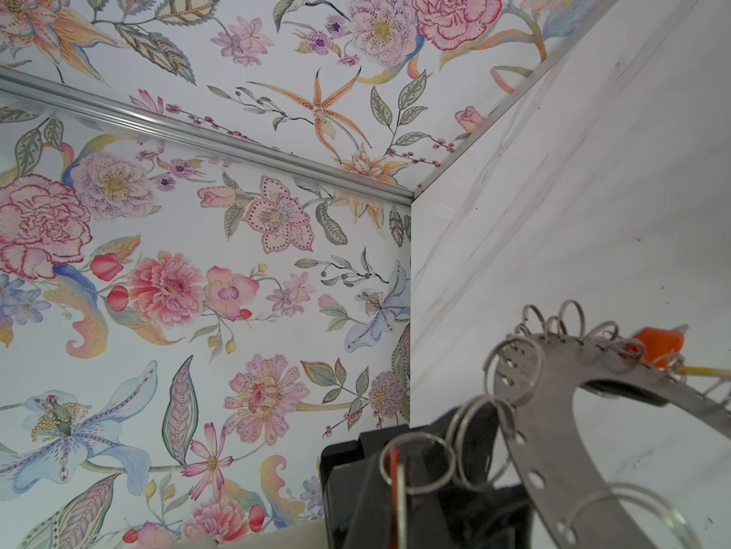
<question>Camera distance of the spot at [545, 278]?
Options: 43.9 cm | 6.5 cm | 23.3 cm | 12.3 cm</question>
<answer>43.9 cm</answer>
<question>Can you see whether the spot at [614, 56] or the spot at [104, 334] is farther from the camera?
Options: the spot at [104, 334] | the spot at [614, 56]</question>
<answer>the spot at [104, 334]</answer>
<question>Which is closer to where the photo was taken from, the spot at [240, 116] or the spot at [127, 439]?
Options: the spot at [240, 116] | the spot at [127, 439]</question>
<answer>the spot at [127, 439]</answer>
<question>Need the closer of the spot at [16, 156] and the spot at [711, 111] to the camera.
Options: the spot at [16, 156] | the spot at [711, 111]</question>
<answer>the spot at [711, 111]</answer>
